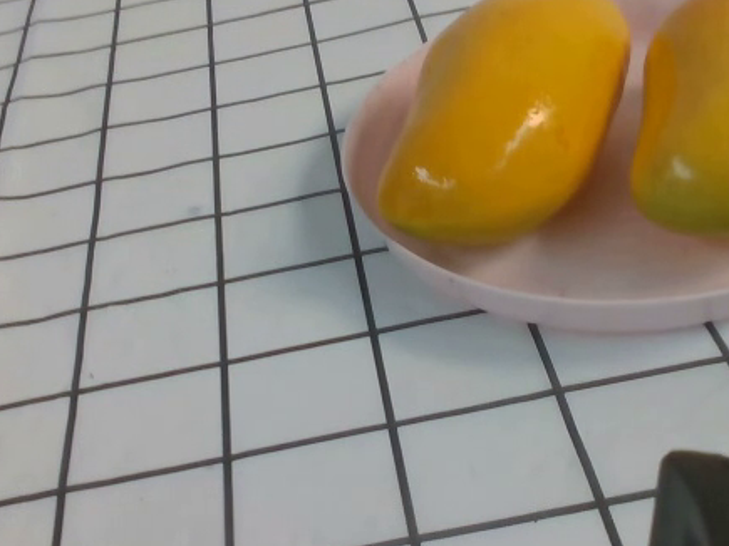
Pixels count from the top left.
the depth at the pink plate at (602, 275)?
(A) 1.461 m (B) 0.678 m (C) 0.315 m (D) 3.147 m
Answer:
C
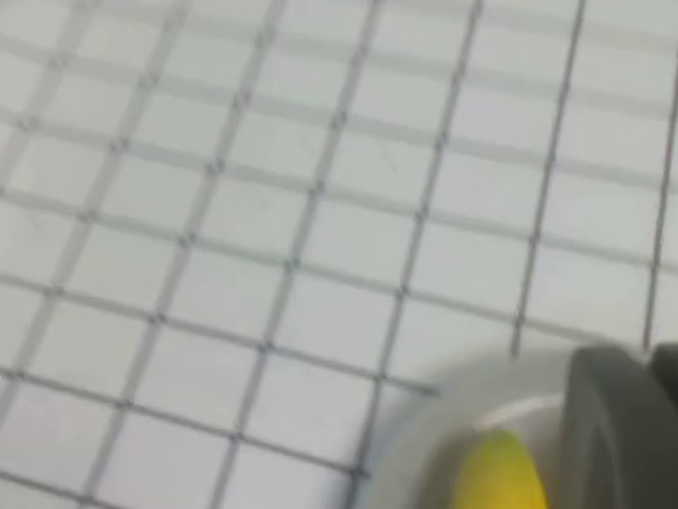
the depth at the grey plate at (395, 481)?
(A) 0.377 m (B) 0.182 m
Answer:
A
